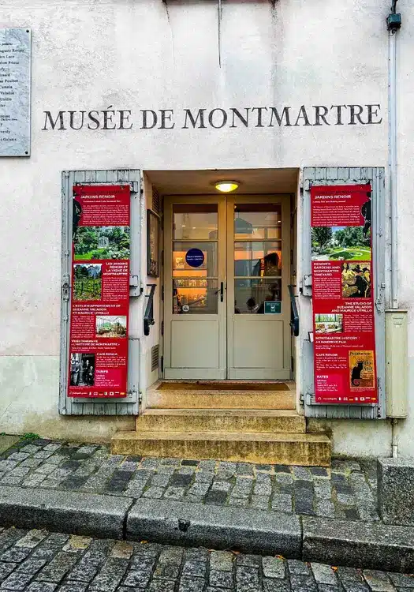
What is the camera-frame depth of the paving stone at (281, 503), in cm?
373.6
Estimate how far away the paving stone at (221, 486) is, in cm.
400.4
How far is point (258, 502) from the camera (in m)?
3.729
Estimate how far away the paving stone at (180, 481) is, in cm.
410.9
